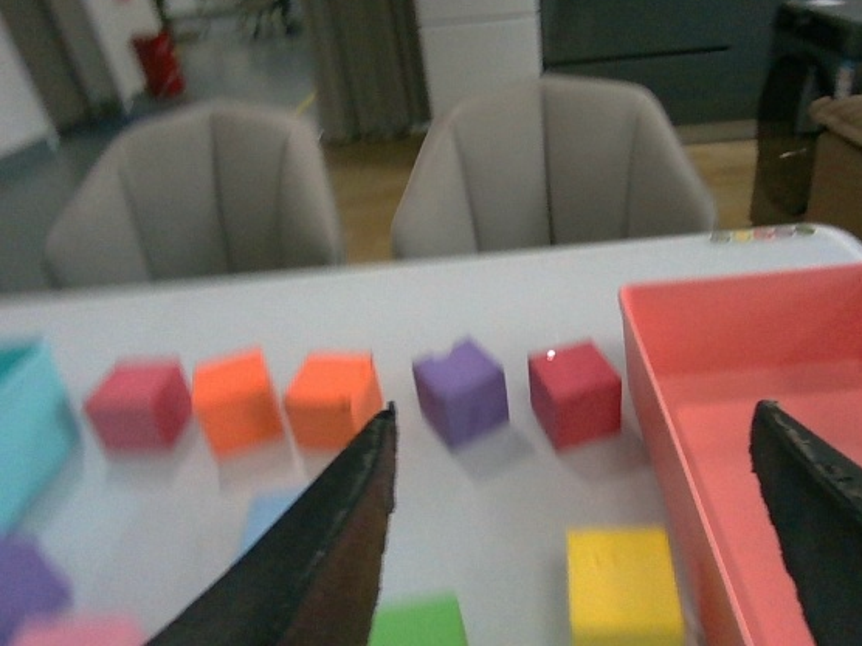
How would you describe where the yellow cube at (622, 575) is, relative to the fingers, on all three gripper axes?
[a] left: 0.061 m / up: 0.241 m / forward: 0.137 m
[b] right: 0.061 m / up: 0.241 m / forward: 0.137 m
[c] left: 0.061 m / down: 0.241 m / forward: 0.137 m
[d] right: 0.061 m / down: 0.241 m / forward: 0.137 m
[d]
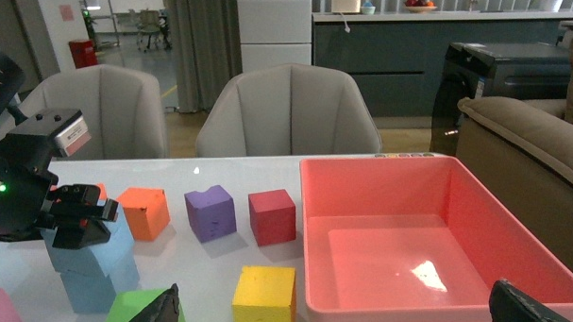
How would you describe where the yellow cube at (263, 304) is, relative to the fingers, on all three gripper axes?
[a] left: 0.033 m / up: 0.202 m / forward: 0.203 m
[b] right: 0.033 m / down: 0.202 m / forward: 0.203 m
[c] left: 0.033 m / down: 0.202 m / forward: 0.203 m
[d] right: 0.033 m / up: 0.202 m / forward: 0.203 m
[c]
